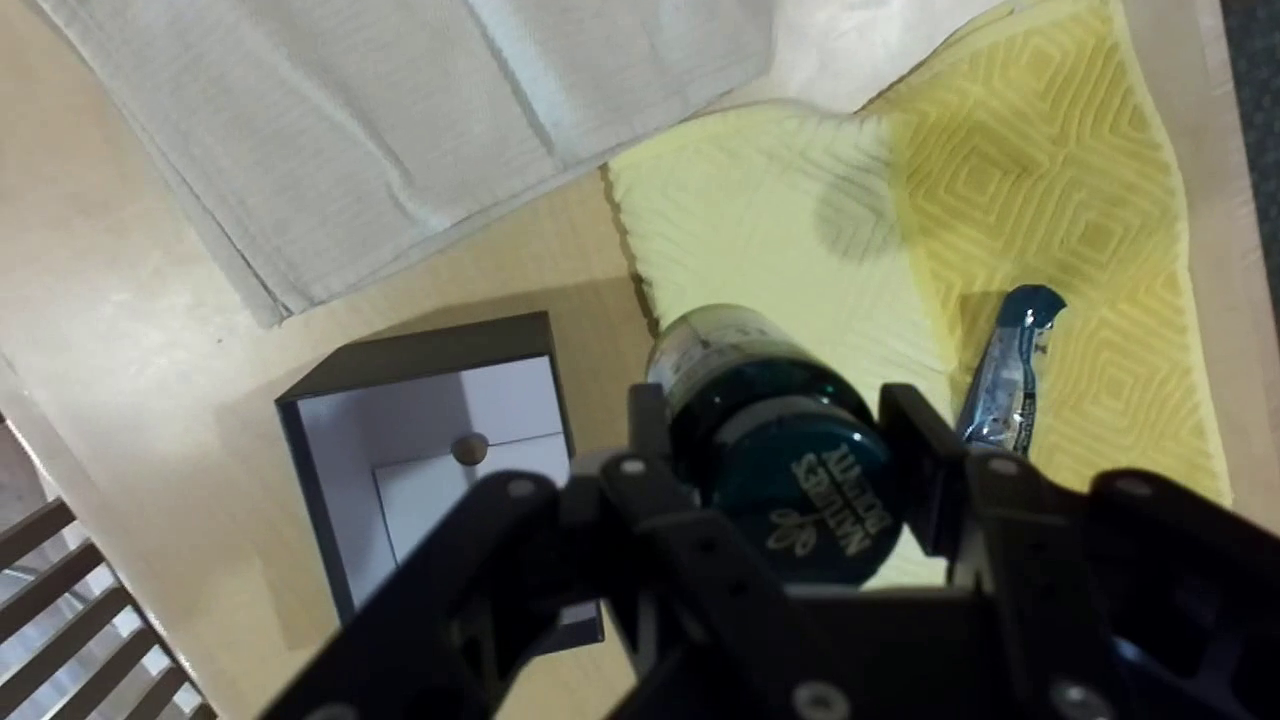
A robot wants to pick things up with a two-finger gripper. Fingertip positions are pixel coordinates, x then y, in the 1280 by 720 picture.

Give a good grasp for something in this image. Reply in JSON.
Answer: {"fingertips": [[538, 385], [579, 379]]}

